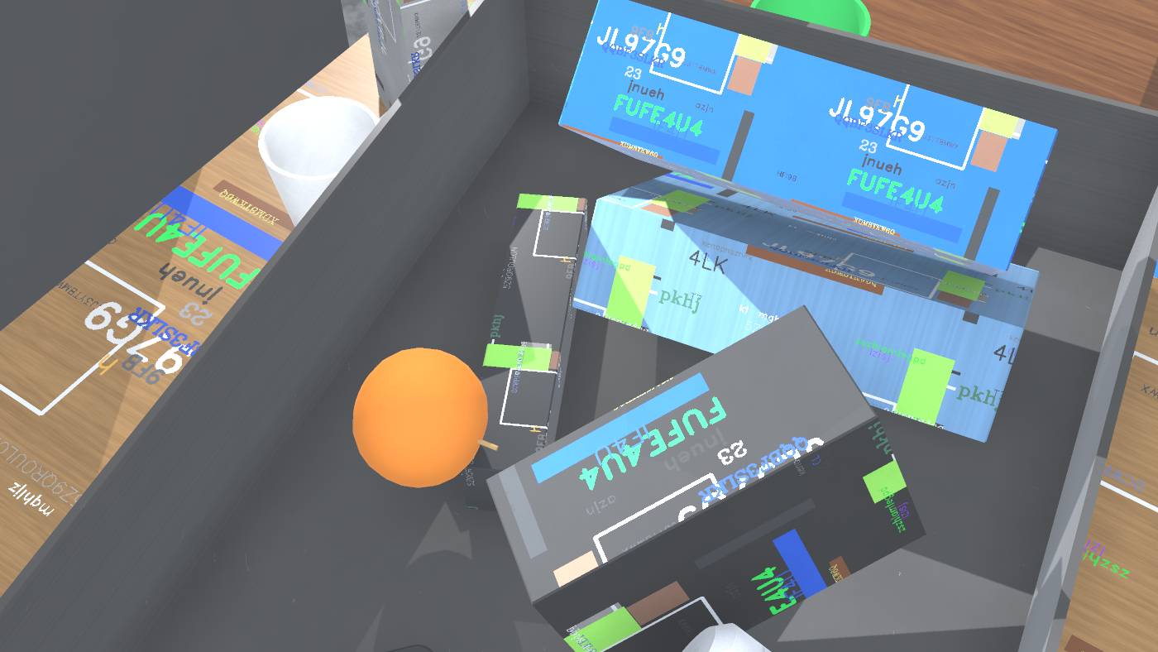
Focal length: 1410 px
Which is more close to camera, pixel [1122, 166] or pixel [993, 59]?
It's pixel [1122, 166].
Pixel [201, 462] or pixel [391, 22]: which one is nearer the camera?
That would be pixel [201, 462].
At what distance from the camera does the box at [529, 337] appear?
76.5 cm.
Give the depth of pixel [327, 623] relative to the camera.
I'd say 70.0 cm.
